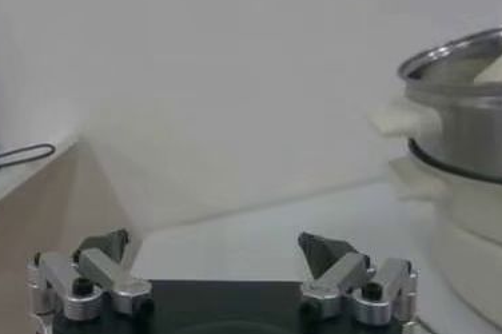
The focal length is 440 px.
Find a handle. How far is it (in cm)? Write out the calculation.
Location: (417, 185)
Endpoints: (388, 177), (441, 180)
Size in pixels = √((441 - 388)² + (180 - 177)²) = 53 px
Actual size ≈ 4.8 cm
Depth = focal length × actual size / size in pixels = 440 × 4.8 / 53 = 39.8 cm
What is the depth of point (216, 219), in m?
0.732
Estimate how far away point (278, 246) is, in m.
0.598
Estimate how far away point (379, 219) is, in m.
0.585
